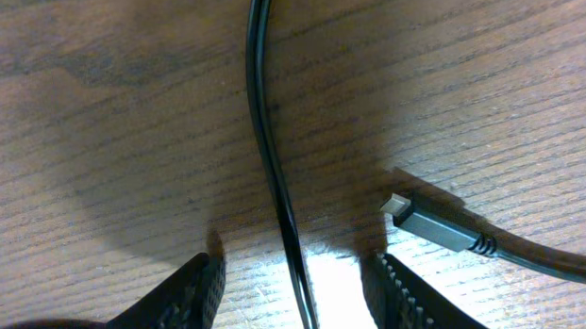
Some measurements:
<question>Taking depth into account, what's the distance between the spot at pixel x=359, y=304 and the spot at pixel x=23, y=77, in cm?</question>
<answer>approximately 11.9 centimeters</answer>
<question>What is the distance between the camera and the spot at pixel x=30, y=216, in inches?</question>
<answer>approximately 3.7 inches</answer>
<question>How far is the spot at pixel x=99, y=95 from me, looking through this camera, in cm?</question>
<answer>approximately 8.2 centimeters</answer>
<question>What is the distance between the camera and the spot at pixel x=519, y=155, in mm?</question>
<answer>approximately 85 millimeters</answer>
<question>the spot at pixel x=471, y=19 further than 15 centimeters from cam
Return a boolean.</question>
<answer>false</answer>
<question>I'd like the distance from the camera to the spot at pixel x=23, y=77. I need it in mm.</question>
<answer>approximately 81 millimeters</answer>
